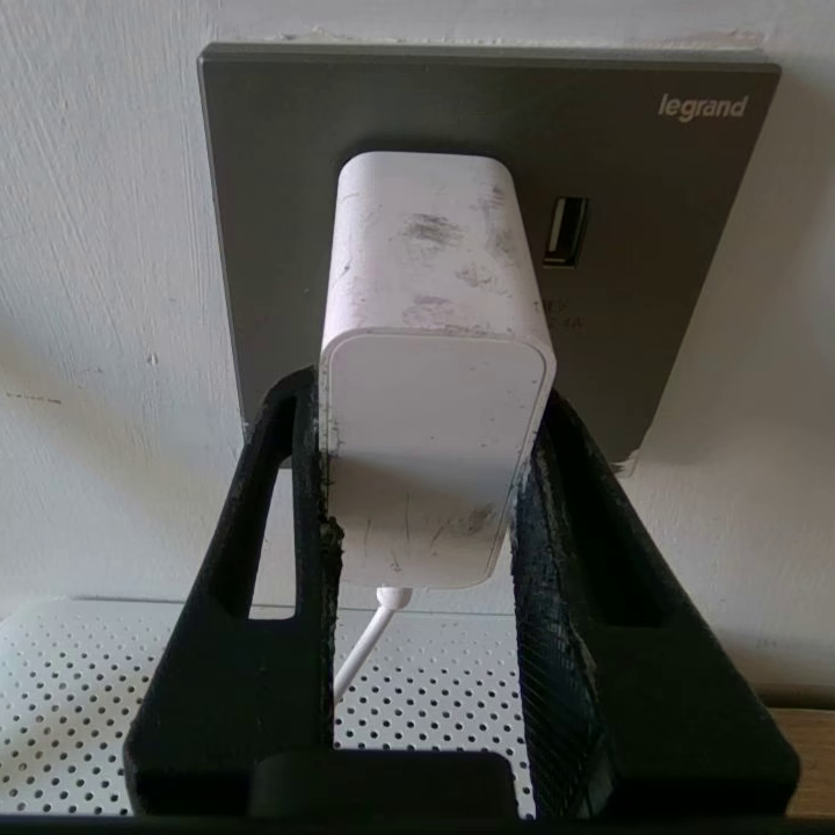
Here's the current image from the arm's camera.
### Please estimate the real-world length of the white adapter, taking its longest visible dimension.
6.8 centimeters

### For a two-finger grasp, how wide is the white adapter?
3.0 centimeters

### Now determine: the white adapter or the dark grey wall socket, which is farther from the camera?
the dark grey wall socket

